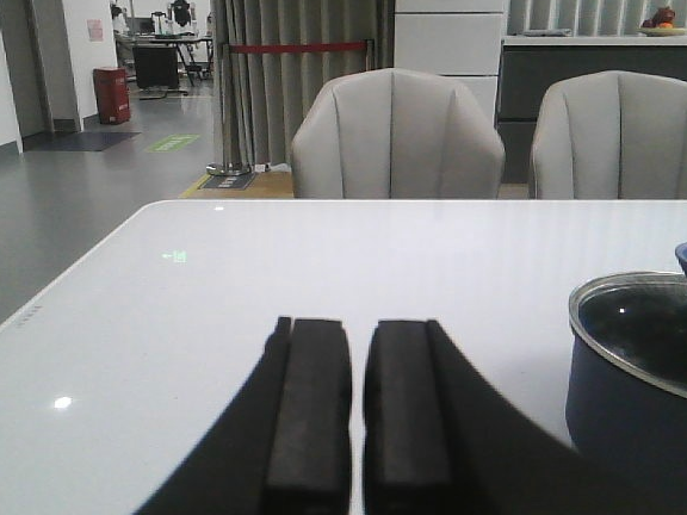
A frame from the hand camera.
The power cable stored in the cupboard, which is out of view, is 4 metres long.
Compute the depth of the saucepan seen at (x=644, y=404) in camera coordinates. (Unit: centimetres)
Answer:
About 32.2 cm.
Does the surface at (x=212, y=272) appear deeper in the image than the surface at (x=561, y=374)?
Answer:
Yes.
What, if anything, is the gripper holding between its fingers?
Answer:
Nothing
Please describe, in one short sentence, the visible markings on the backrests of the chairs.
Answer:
The backrests have vertical seam lines.
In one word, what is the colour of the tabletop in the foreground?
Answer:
White
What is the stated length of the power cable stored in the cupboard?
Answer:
4 metres
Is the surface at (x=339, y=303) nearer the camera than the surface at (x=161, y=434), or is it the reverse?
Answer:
The surface at (x=161, y=434).
